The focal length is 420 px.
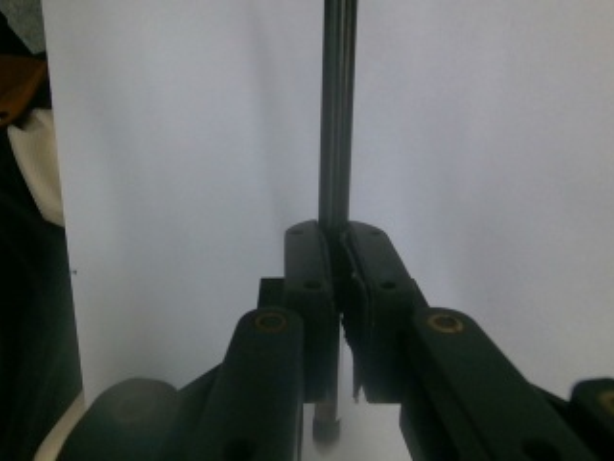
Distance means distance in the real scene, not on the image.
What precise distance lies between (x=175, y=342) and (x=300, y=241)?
117 mm

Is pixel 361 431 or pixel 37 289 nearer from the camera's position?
pixel 361 431

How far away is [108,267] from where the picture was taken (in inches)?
7.41

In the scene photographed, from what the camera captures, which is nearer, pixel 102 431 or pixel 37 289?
pixel 102 431

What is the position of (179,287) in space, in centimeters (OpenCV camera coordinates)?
(-5.7, 2.5, 18.5)

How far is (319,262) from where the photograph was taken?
83mm

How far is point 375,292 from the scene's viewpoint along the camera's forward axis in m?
0.072

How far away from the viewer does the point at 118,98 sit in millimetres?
199

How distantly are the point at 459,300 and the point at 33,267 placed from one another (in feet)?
0.836

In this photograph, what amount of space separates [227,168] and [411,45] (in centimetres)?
10.2

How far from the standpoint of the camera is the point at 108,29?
0.669 feet

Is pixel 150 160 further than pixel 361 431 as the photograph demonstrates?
Yes

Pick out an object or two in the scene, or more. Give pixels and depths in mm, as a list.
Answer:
- rod [336,116]: 88 mm

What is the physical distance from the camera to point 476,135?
0.184 meters

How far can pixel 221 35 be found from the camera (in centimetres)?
19.9

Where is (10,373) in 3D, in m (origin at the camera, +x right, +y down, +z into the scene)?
(-0.172, 0.083, 0.235)

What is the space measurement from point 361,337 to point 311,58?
0.155 meters

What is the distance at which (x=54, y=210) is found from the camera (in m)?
0.279
